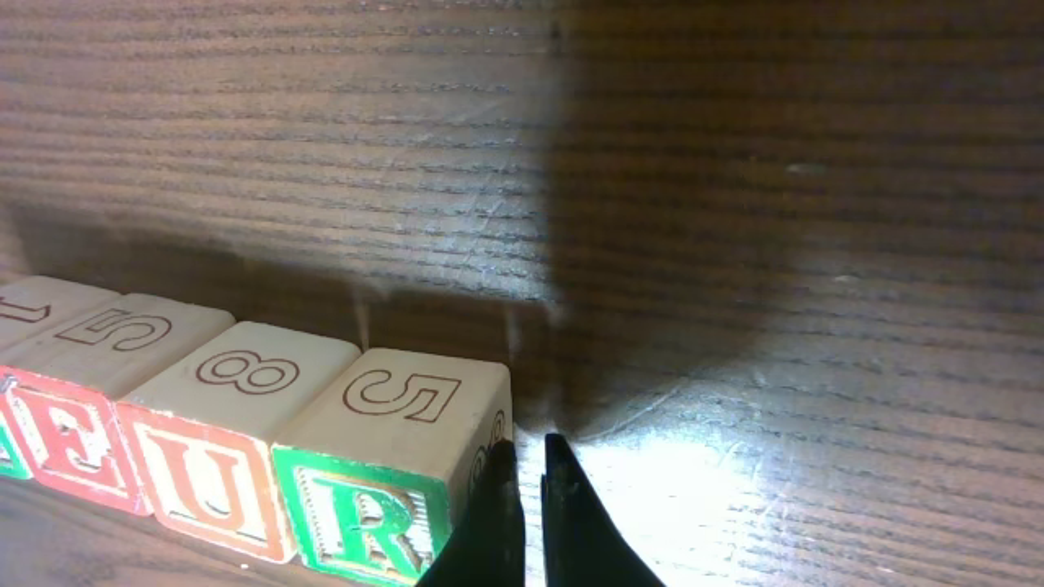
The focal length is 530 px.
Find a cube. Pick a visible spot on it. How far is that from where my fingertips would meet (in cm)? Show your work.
Where the fingertips would meet: at (515, 485), depth ≈ 9.5 cm
Cube: at (204, 416), depth ≈ 8.5 cm
Ahead = object depth - fingertip depth = 8.5 - 9.5 = -1.0 cm
Right of the fingertips ≈ -5.0 cm
Down from the fingertips ≈ -1.5 cm
Straight-line distance = √(ahead² + right² + down²) = √((-1.0)² + (-5.0)² + (-1.5)²) = 5.3 cm
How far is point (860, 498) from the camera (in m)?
0.089
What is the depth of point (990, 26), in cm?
6.0
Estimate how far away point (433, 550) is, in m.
0.081
